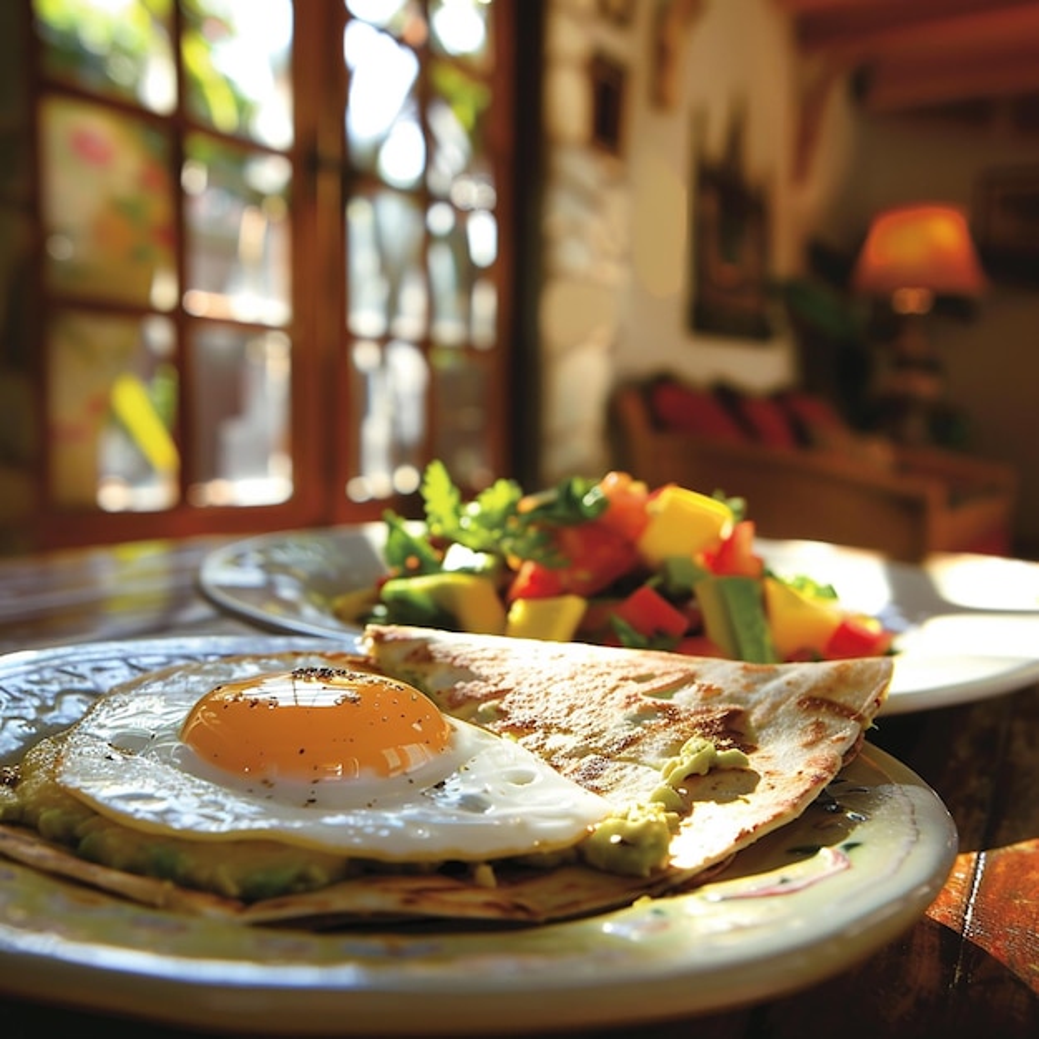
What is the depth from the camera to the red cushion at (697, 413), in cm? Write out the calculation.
Edge pixels: (652, 414), (740, 427)
True span parallel to the image plane: about 11.4 cm
Span in the image = sqrt((740 - 652)^2 + (427 - 414)^2) = 89 px
Focal length: about 1210 px
Distance = focal length * true span / span in the image = 1210 * 11.4 / 89 = 155.0 cm
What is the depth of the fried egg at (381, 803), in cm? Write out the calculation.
Edge pixels: (62, 744), (611, 810)
True span parallel to the image plane: about 10.5 cm
Span in the image = sqrt((611 - 62)^2 + (810 - 744)^2) = 553 px
Distance = focal length * true span / span in the image = 1210 * 10.5 / 553 = 23.0 cm
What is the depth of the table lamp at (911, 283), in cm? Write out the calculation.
Edge pixels: (886, 211), (928, 441)
True span parallel to the image plane: about 37.8 cm
Span in the image = sqrt((928 - 886)^2 + (441 - 211)^2) = 234 px
Distance = focal length * true span / span in the image = 1210 * 37.8 / 234 = 195.5 cm
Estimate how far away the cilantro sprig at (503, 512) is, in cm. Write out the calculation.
Edge pixels: (385, 516), (600, 515)
True span parallel to the image plane: about 7.6 cm
Span in the image = sqrt((600 - 385)^2 + (516 - 515)^2) = 215 px
Distance = focal length * true span / span in the image = 1210 * 7.6 / 215 = 42.8 cm
